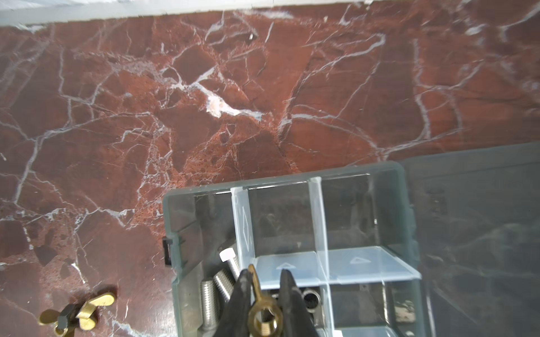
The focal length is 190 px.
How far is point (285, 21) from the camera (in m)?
0.204
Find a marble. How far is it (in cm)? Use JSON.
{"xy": [143, 107], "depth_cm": 22.0}
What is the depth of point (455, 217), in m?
0.183
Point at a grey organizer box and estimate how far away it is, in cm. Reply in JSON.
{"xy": [291, 220], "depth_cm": 19.7}
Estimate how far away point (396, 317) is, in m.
0.178
